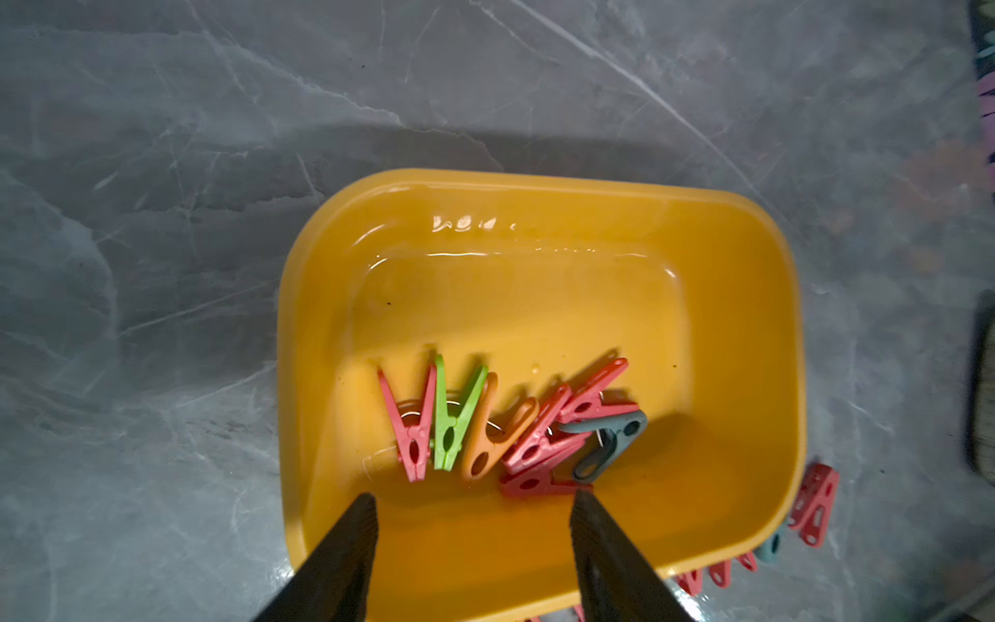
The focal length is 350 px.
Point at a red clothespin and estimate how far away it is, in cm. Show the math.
Pixel: (816, 495)
Edges: (802, 538), (830, 467)
Span in pixels = sqrt((830 - 802)**2 + (538 - 467)**2) = 76 px
True span ~ 5.5 cm
Distance = focal length * true span / span in pixels = 350 * 5.5 / 76 = 25.3 cm
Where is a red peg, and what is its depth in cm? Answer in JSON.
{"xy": [585, 407], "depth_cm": 20.5}
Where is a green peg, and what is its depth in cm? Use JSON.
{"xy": [451, 426], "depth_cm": 18.3}
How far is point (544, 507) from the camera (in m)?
0.191
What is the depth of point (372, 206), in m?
0.134
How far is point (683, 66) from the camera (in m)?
0.253
